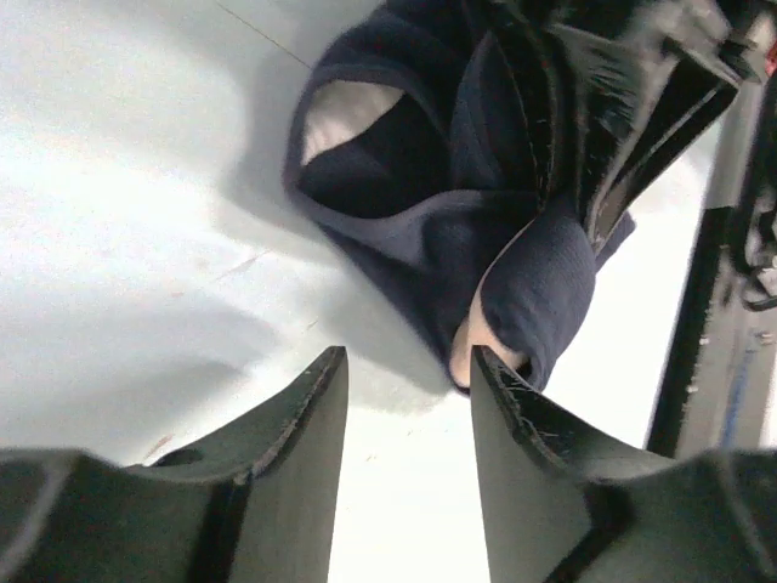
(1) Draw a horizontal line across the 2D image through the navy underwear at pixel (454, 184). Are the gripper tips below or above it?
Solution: In the 2D image, the gripper tips are below the navy underwear at pixel (454, 184).
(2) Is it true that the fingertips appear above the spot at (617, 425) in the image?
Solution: Yes.
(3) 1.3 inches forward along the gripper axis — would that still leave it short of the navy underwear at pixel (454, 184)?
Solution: yes
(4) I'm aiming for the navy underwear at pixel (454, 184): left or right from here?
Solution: My answer: right.
